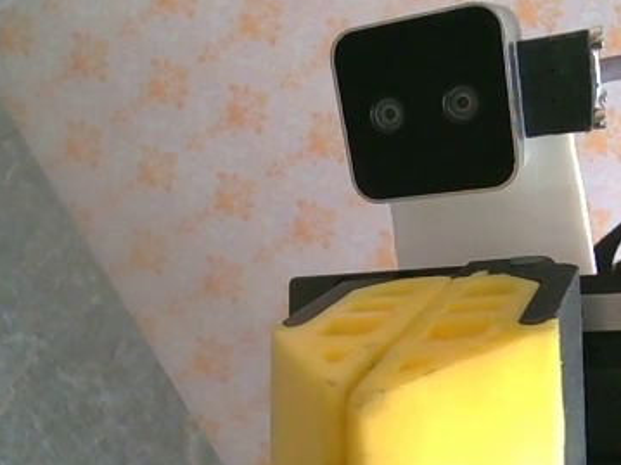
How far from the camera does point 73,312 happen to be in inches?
26.60

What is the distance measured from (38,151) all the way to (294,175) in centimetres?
30.7

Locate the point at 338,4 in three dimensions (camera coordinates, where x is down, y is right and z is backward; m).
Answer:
(-0.231, 0.030, -0.722)

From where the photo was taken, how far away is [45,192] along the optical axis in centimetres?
75.0

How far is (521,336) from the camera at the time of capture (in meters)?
0.10

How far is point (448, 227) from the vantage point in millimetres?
177

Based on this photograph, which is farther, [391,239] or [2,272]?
[391,239]

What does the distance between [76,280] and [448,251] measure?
597 mm

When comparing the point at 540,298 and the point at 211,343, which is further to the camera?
the point at 211,343

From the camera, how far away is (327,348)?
0.347 ft

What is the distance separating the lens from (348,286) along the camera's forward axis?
0.15 m

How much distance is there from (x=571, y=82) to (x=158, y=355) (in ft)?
2.33

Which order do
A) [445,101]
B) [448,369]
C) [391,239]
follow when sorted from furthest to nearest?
[391,239] > [445,101] > [448,369]

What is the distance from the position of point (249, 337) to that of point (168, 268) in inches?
4.82

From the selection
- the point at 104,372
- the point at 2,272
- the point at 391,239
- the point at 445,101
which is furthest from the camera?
the point at 391,239

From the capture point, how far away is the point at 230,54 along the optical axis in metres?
0.75

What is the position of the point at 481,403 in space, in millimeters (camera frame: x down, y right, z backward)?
(24, 24, -91)

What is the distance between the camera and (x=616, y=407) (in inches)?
5.61

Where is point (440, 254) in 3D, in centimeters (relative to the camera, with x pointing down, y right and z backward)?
(0.6, 3.5, -18.0)

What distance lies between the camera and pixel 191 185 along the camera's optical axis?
0.78 m

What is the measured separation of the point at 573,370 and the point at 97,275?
0.69m

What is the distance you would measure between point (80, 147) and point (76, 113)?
0.04 m

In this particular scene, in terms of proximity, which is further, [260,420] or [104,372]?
[260,420]
